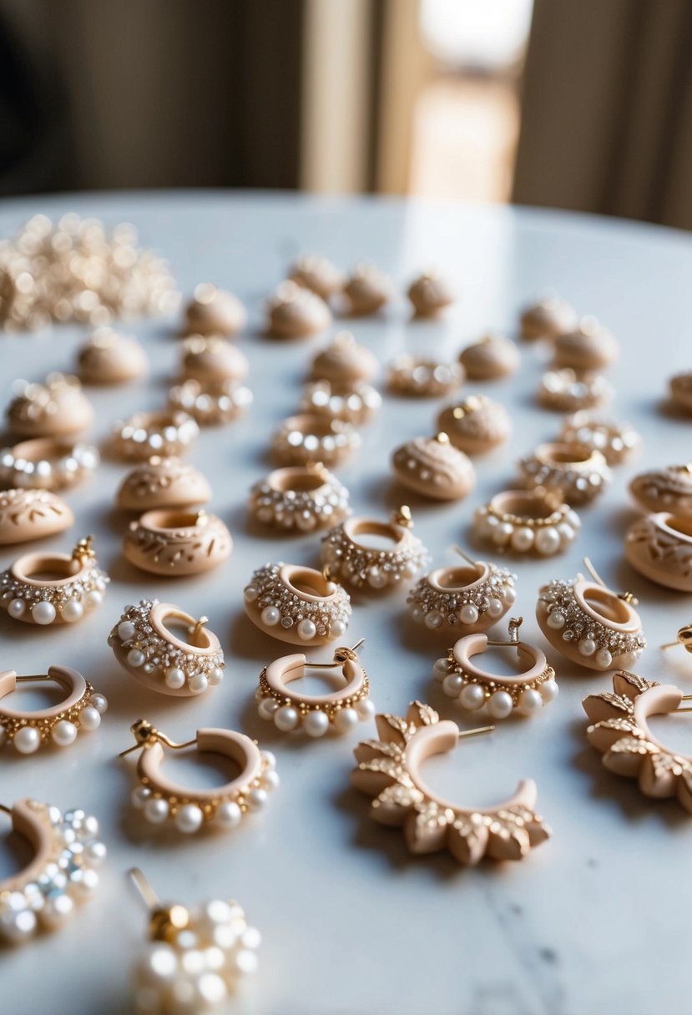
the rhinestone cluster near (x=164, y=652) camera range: 12 inches
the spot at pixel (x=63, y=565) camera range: 13 inches
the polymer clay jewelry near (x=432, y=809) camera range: 11 inches
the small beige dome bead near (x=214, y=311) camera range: 19 inches
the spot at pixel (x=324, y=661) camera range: 12 inches
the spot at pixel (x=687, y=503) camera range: 14 inches
